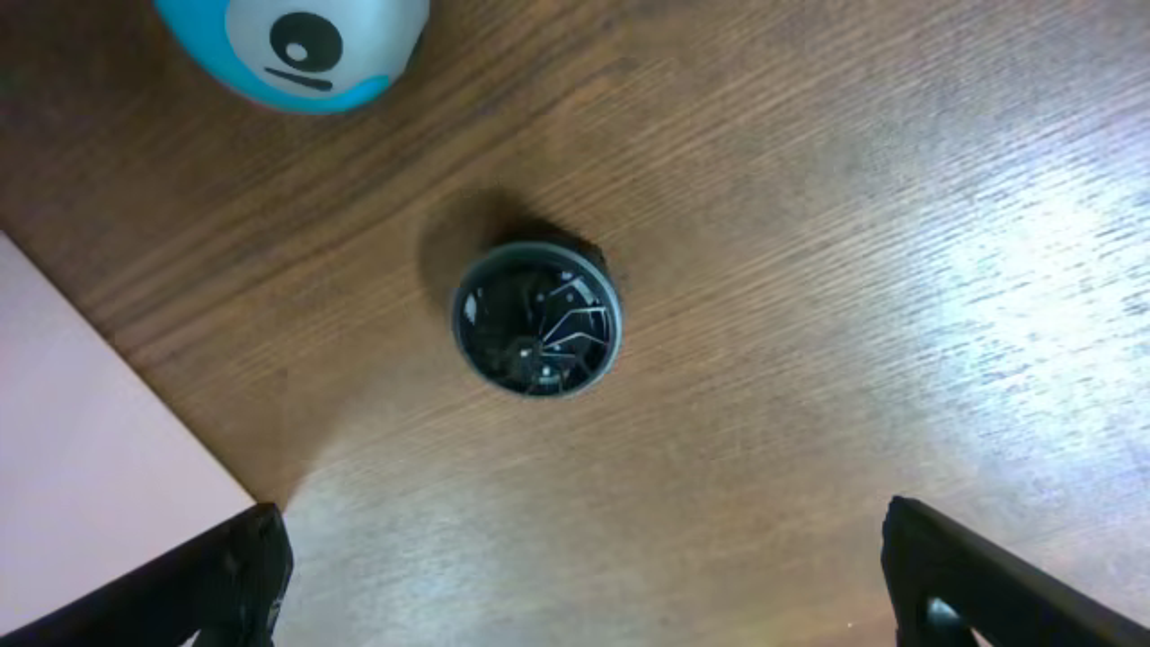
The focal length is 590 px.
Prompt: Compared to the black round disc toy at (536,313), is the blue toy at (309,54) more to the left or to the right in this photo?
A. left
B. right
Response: A

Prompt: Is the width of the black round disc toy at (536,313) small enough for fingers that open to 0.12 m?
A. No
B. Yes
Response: B

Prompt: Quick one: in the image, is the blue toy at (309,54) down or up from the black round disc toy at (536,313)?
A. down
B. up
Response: B

